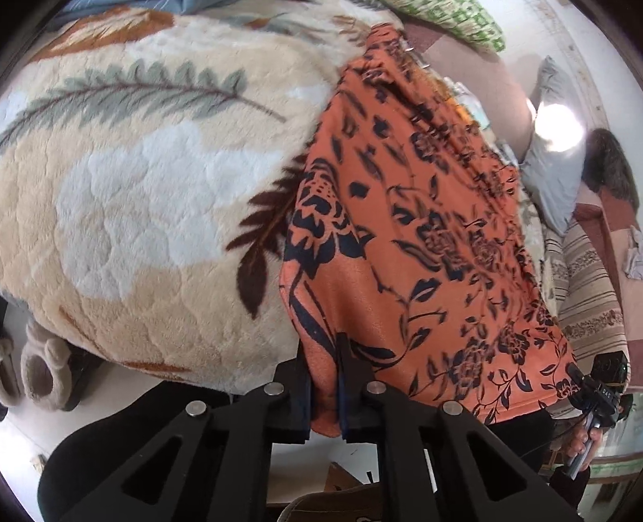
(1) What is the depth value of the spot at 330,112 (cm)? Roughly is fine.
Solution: 16cm
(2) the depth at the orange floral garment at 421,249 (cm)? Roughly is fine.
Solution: 19cm
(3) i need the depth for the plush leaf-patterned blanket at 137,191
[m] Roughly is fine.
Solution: 0.10m
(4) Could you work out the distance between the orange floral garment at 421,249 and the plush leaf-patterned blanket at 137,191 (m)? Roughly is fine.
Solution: 0.19m
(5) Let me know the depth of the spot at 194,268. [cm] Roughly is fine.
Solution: 11cm
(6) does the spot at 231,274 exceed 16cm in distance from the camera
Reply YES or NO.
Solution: NO
